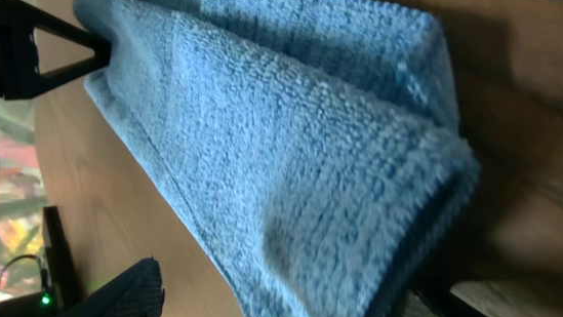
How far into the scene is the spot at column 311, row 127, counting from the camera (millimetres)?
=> Maybe 93 mm.
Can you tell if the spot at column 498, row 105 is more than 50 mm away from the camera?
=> yes
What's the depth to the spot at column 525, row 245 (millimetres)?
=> Looks like 73 mm.
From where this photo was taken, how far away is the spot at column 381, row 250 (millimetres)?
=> I'd say 78 mm.
